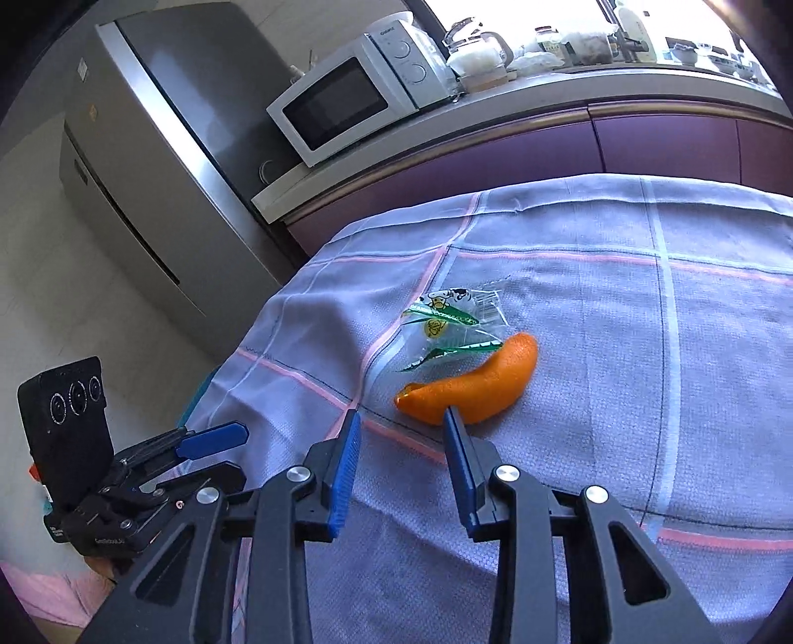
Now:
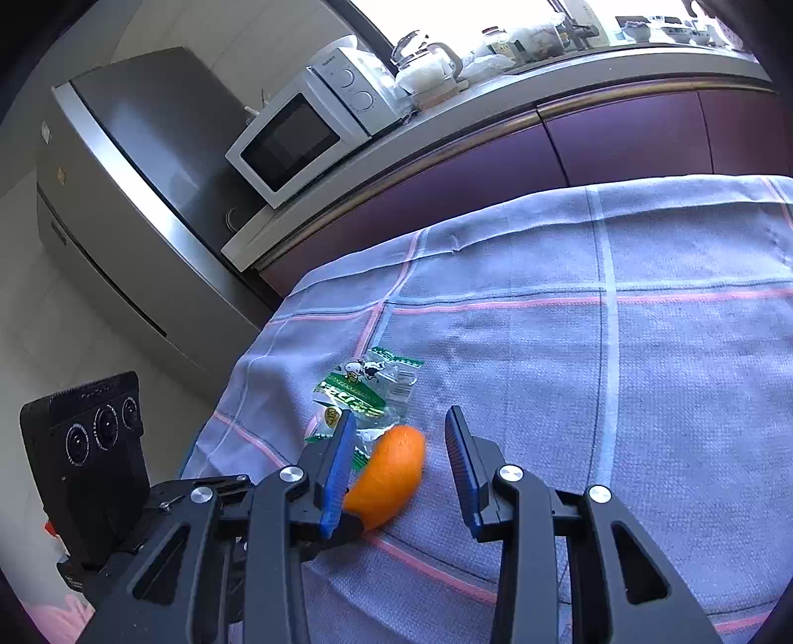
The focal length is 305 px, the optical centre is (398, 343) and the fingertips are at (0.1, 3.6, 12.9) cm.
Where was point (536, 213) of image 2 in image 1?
[597, 189]
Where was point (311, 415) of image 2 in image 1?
[371, 340]
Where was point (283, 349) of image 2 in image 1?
[325, 288]
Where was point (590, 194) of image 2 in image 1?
[643, 182]
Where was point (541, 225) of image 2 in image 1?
[602, 199]
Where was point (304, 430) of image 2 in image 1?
[361, 355]
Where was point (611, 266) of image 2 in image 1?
[663, 240]
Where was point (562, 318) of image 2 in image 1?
[625, 272]
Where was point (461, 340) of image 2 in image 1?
[534, 280]
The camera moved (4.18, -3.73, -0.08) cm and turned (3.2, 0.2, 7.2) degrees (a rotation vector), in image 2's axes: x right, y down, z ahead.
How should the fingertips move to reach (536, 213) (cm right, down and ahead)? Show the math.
In image 1: (597, 189)
Lens distortion: too large to triangulate
Estimated depth ≈ 19.6 cm
Right of the camera ≈ 10.3 cm
Down from the camera ≈ -9.7 cm
Offset = (right, down, depth) − fingertips = (10.3, -9.7, 19.6) − (0.1, 3.6, 12.9) = (10.2, -13.3, 6.7) cm
Would closing now pinch that exact spot? no
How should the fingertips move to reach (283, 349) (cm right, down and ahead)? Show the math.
In image 1: (325, 288)
Lens distortion: too large to triangulate
Estimated depth ≈ 30.5 cm
Right of the camera ≈ -12.2 cm
Down from the camera ≈ 0.7 cm
Offset = (right, down, depth) − fingertips = (-12.2, 0.7, 30.5) − (0.1, 3.6, 12.9) = (-12.3, -2.9, 17.6) cm
Would closing now pinch that exact spot? no
